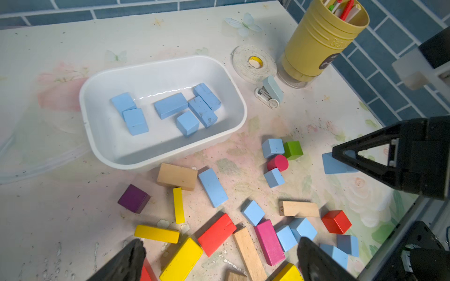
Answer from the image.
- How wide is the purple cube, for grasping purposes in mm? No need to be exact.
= 34
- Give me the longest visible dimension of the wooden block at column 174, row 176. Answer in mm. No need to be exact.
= 59
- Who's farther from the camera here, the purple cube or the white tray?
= white tray
